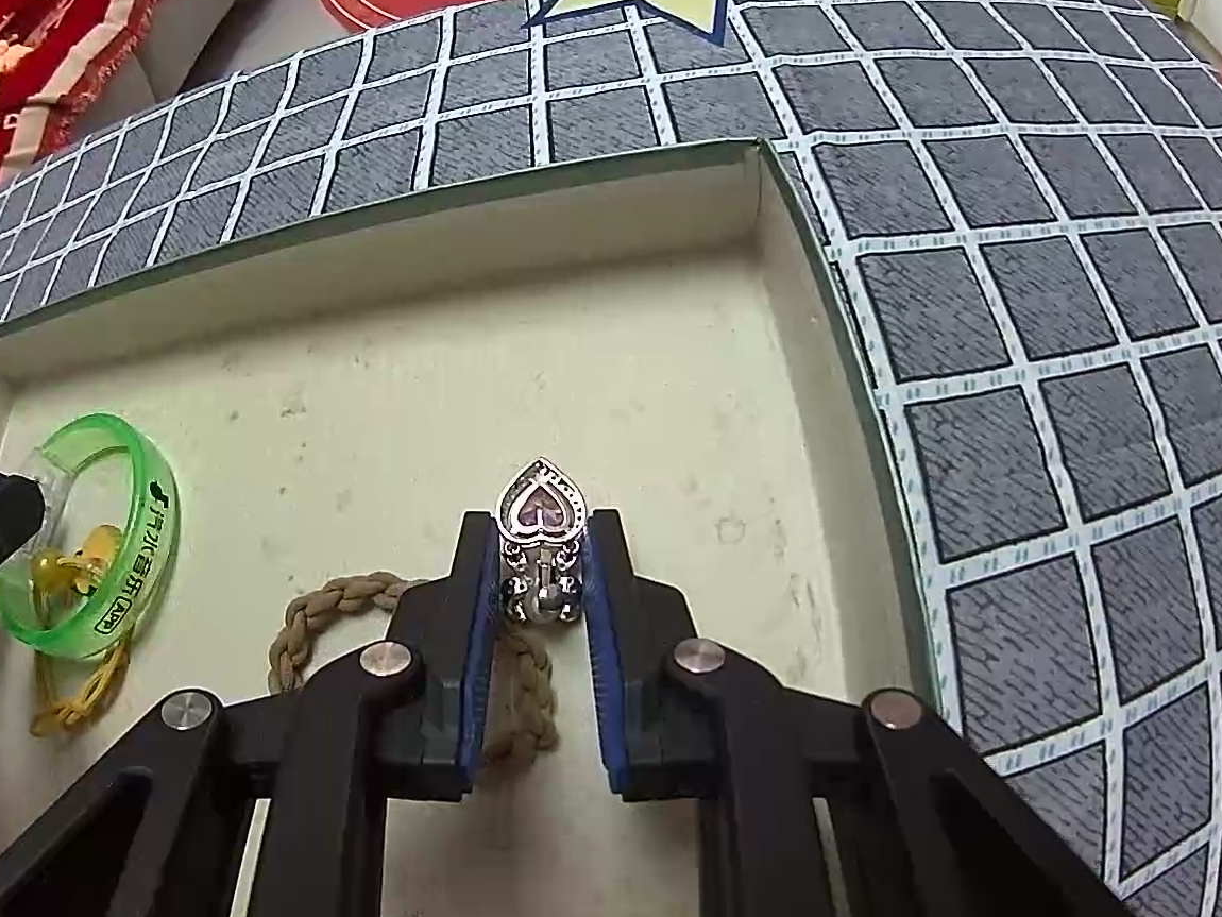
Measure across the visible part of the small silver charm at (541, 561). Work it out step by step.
Physical size ≈ 3.4 cm
Edge pixels: (541, 458), (541, 623)
Size in pixels = 623 − 458 = 165 px
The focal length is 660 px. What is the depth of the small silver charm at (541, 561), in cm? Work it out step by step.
Depth = focal length × physical size ÷ size in pixels = 660 × 3.4 ÷ 165 = 13.6 cm
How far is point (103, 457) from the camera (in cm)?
17.4
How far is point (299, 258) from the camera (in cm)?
15.9
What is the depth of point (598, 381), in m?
0.15
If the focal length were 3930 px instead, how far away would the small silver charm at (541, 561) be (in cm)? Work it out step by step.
Depth = focal length × physical size ÷ size in pixels = 3930 × 3.4 ÷ 165 = 81.0 cm
